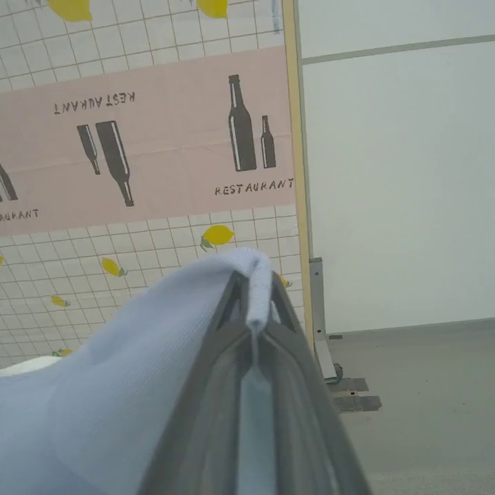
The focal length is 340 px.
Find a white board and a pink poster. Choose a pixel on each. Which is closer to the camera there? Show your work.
White board: at (494, 148), depth ≈ 79.3 cm
Pink poster: at (155, 141), depth ≈ 65.1 cm
Compare the depths: 65.1 < 79.3
Closer to the camera: pink poster
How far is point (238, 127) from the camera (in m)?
0.631
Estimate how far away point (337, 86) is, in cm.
75.3
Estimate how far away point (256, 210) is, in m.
0.703
